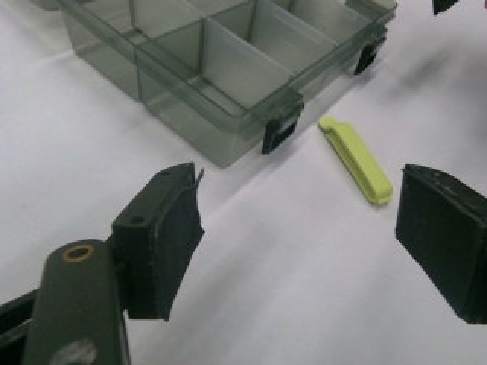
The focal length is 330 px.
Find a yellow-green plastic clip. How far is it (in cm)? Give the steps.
Location: (359, 161)
Edge pixels: (346, 164), (368, 150)
Size in pixels = √((368 − 346)² + (164 − 150)²) = 26 px
Physical size ≈ 1.5 cm
Depth = focal length × physical size / size in pixels = 330 × 1.5 / 26 = 19.0 cm
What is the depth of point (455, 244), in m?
0.066
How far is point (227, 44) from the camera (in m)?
0.186
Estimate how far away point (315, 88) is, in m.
0.208
